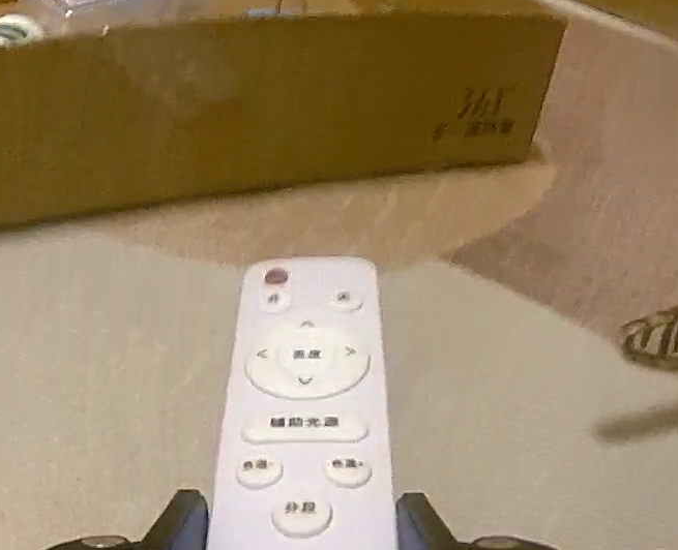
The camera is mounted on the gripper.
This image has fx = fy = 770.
Question: In this image, which is closer: the spot at pixel [235, 484] or the spot at pixel [40, 77]?
Options: the spot at pixel [40, 77] | the spot at pixel [235, 484]
Answer: the spot at pixel [235, 484]

Question: From this vantage point, how far off is the spot at pixel [472, 116]?
Options: 16 centimetres | 9 centimetres | 28 centimetres | 5 centimetres
Answer: 28 centimetres

Question: Give me the range from the camera to the spot at pixel [394, 132].
Options: 27 centimetres | 13 centimetres | 55 centimetres | 6 centimetres
Answer: 27 centimetres

Question: Which is nearer to us in this shot, the spot at pixel [84, 177] or the spot at pixel [66, 341]?
Options: the spot at pixel [84, 177] | the spot at pixel [66, 341]
Answer: the spot at pixel [66, 341]

Question: How far is the spot at pixel [235, 484] away from the spot at pixel [40, 77]?
Options: 3 centimetres | 26 centimetres | 6 centimetres | 13 centimetres
Answer: 13 centimetres

Question: Report the point-to-point distance between the spot at pixel [84, 177] and the spot at pixel [66, 341].
Options: 12 centimetres | 6 centimetres
Answer: 6 centimetres

